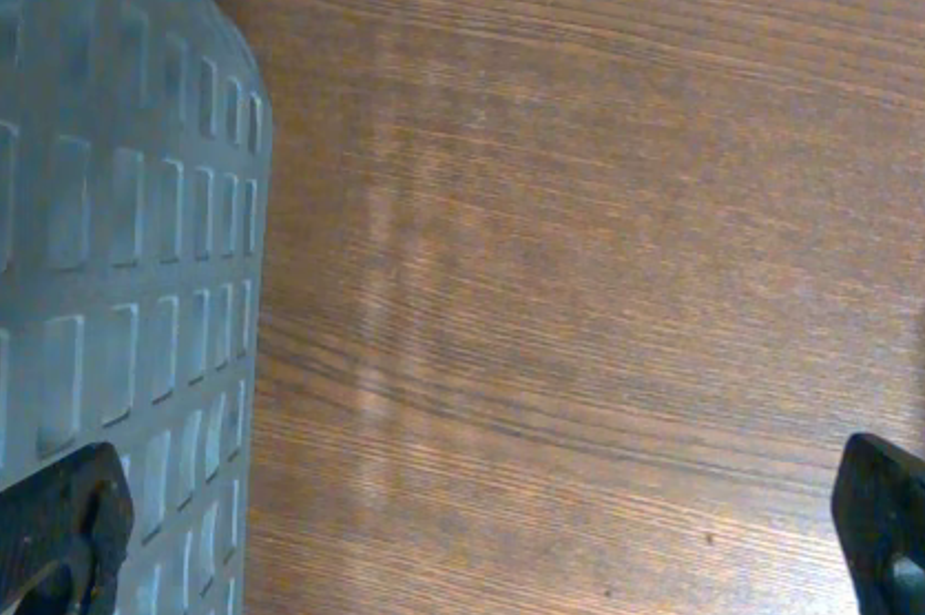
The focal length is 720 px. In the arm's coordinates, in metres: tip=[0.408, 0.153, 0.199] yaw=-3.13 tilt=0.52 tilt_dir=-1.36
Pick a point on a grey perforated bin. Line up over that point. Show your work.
Grey perforated bin: pixel (25, 122)
Where the gripper would land: (538, 331)
Error right in the picture ≈ -0.090 m
Error up in the picture ≈ 0.054 m
Picture right, in the arm's axes = (cos(yaw), sin(yaw)) = (cos(-3.13), sin(-3.13)) = (-1.000, -0.012)
Picture up, in the arm's axes = (-sin(yaw), cos(yaw)) = (0.012, -1.000)
Move = error right * picture right + error up * picture up = -0.090 * (-1.000, -0.012) + 0.054 * (0.012, -1.000) = (0.091, -0.053) m
Goal = tip + move = (0.408, 0.153) + (0.091, -0.053) = (0.499, 0.100) m
Length of the move = sqrt(0.091^2 + (-0.053)^2) = 0.105 m
Lined up already (within 0.02 m)? 0.105 >= 0.02, so no
